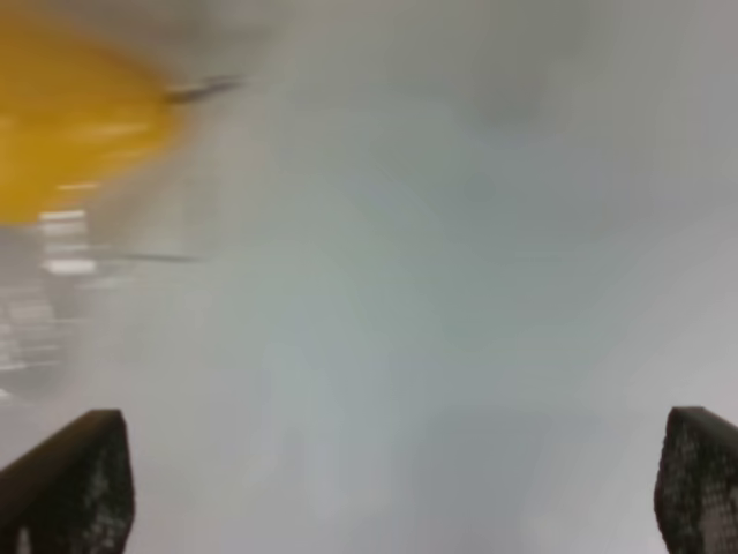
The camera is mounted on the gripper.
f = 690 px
Between the yellow fruit located at (70,127) and the spot at (444,485), how far is it?
=> 18.6cm.
Let me know the depth of the yellow fruit located at (70,127).
=> 23.6cm.
what depth is the spot at (444,485) at
=> 26.7cm.
I'd like the distance from the camera to the spot at (103,28).
=> 27.1cm.
how far apart the spot at (427,29) and the spot at (542,337)
=> 11.7cm.
Please determine how far apart the spot at (170,172) and the spot at (103,28) are.
=> 5.9cm.
